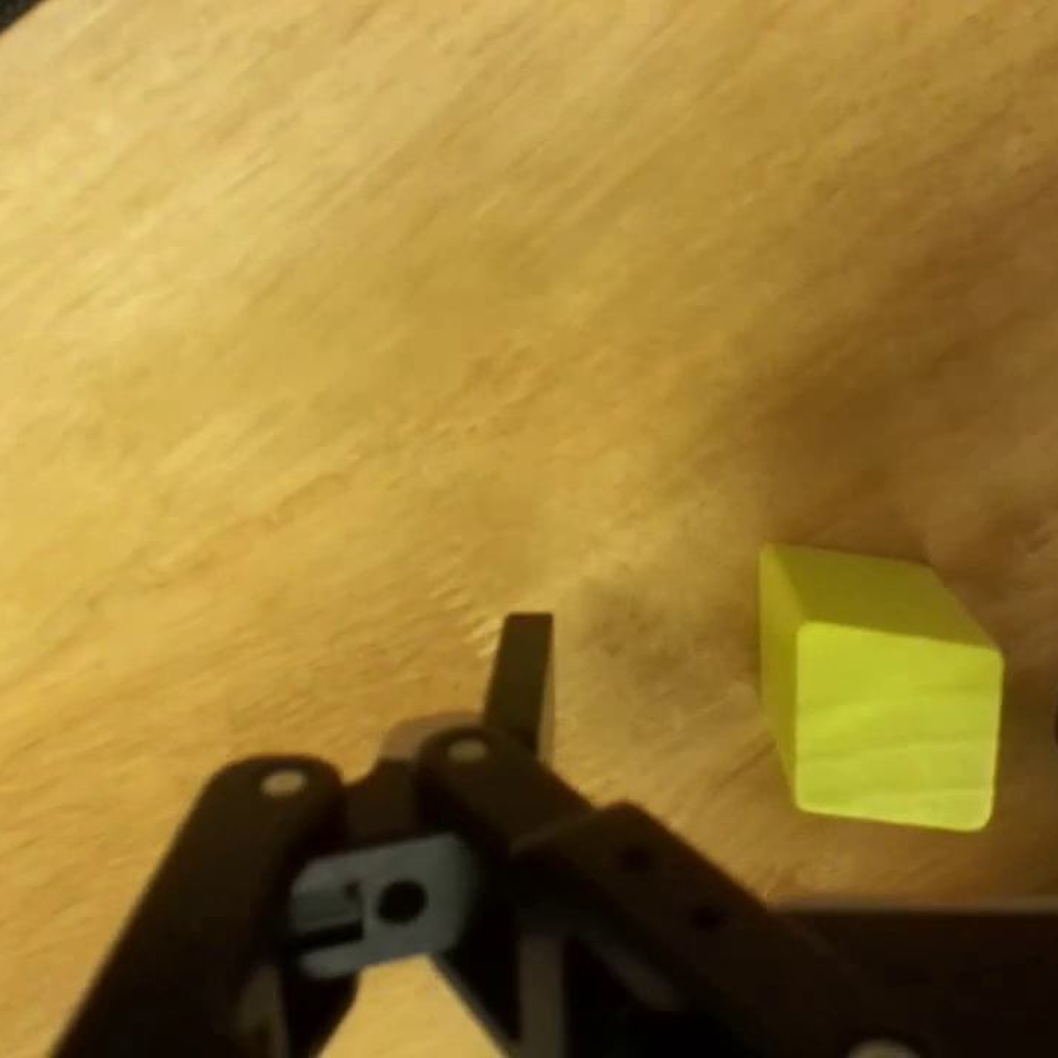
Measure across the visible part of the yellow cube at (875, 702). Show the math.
True size: about 4.0 cm
Opposite edges: (867, 817), (886, 559)
Apparent size = sqrt((886 - 867)^2 + (817 - 559)^2) = 259 px
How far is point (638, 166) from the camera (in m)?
0.16
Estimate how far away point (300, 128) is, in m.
0.15
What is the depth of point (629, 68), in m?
0.15
